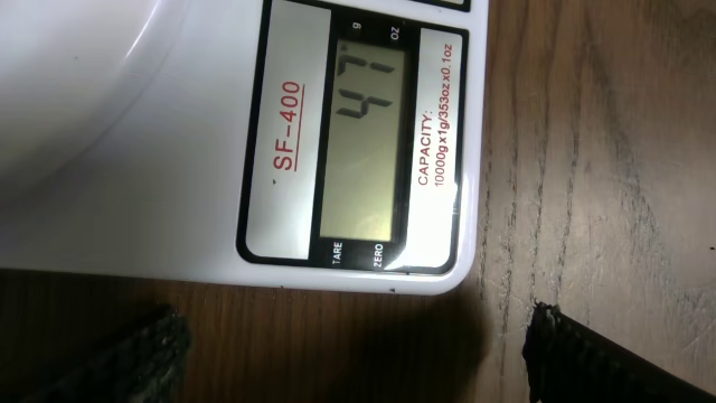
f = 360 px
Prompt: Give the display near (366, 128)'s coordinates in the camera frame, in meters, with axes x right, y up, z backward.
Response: [0.001, 0.019, -0.096]

